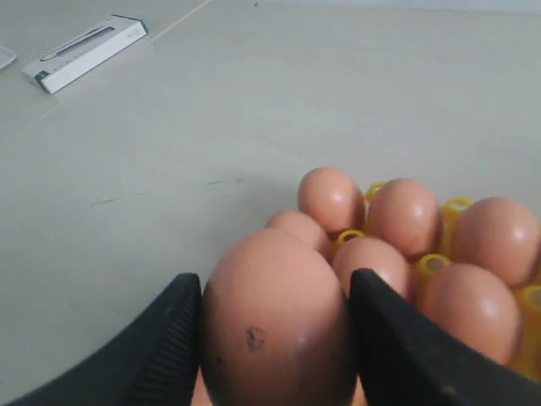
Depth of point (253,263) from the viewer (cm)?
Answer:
10.3 cm
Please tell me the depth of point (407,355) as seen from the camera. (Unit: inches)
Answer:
3.0 in
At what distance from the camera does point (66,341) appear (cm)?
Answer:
32.0 cm
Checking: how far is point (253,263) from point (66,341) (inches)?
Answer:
11.1 in
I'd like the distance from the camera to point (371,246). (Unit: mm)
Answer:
212 mm
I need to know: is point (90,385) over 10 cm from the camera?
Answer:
no
